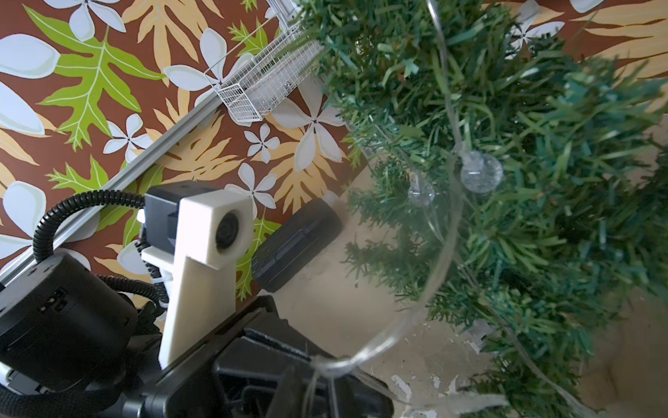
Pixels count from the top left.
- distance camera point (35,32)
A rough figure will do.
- 52 cm
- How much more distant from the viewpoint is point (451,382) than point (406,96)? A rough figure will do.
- 21 cm
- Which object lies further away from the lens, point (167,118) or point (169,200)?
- point (167,118)
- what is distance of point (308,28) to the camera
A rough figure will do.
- 14 cm
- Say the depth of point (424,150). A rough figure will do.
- 17 cm
